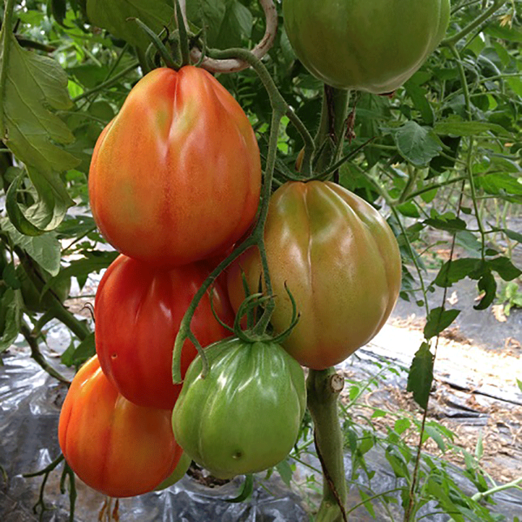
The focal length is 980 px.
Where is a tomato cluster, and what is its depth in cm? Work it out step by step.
Pixel: (164, 266)
Edges: (172, 481), (239, 106)
Size in the image = √((239 - 172)² + (481 - 106)²) = 381 px
Physical size ≈ 22.4 cm
Distance from the camera = focal length × physical size / size in the image = 980 × 22.4 / 381 = 57.6 cm
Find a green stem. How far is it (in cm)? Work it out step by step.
Pixel: (470, 146)
Edges: (455, 46), (482, 258)
Size in the image = √((482 - 455)² + (258 - 46)²) = 214 px
Physical size ≈ 17.6 cm
Distance from the camera = focal length × physical size / size in the image = 980 × 17.6 / 214 = 80.6 cm
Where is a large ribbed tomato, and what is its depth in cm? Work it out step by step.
Pixel: (175, 169)
Edges: (155, 263), (196, 68)
Size in the image = √((196 - 155)² + (263 - 68)²) = 199 px
Physical size ≈ 11.3 cm
Distance from the camera = focal length × physical size / size in the image = 980 × 11.3 / 199 = 55.6 cm
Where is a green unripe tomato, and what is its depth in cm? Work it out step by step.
Pixel: (240, 407)
Edges: (201, 464), (282, 348)
Size in the image = √((282 - 201)² + (464 - 348)²) = 141 px
Physical size ≈ 7.7 cm
Distance from the camera = focal length × physical size / size in the image = 980 × 7.7 / 141 = 53.5 cm
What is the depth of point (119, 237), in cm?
55.4
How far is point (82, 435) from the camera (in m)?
0.714
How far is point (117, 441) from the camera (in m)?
0.707
